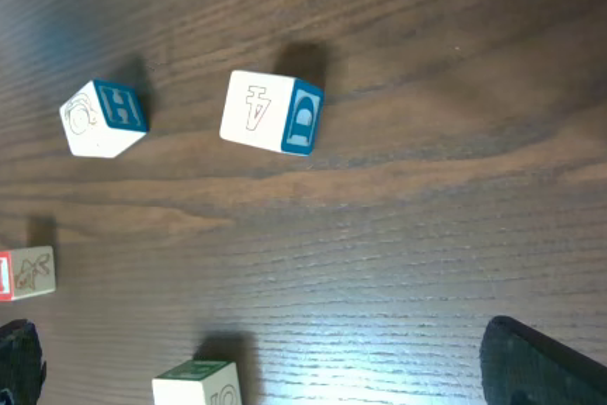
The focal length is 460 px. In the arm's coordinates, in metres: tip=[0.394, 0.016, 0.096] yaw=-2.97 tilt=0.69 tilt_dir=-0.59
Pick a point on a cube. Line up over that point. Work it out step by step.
Cube: at (104, 118)
Going straight down, the gripper lands at: (389, 279)
Error right in the picture ≈ -0.135 m
Error up in the picture ≈ 0.073 m
Picture right, in the arm's axes = (cos(yaw), sin(yaw)) = (cos(-2.97), sin(-2.97)) = (-0.985, -0.171)
Picture up, in the arm's axes = (-sin(yaw), cos(yaw)) = (0.171, -0.985)
Move = error right * picture right + error up * picture up = -0.135 * (-0.985, -0.171) + 0.073 * (0.171, -0.985) = (0.145, -0.049) m
Target = tip + move = (0.394, 0.016) + (0.145, -0.049) = (0.539, -0.033) m
Distance to move = sqrt(0.145^2 + (-0.049)^2) = 0.153 m
Lined up already (within 0.02 m)? 0.153 >= 0.02, so no
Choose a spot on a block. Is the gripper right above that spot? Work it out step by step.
Block: at (273, 104)
Going straight down, the gripper lands at: (389, 279)
Error right in the picture ≈ -0.038 m
Error up in the picture ≈ 0.070 m
Picture right, in the arm's axes = (cos(yaw), sin(yaw)) = (cos(-2.97), sin(-2.97)) = (-0.985, -0.171)
Picture up, in the arm's axes = (-sin(yaw), cos(yaw)) = (0.171, -0.985)
Move = error right * picture right + error up * picture up = -0.038 * (-0.985, -0.171) + 0.070 * (0.171, -0.985) = (0.049, -0.062) m
Target = tip + move = (0.394, 0.016) + (0.049, -0.062) = (0.443, -0.046) m
Distance to move = sqrt(0.049^2 + (-0.062)^2) = 0.079 m
Lined up (within 0.02 m)? 0.079 >= 0.02, so no
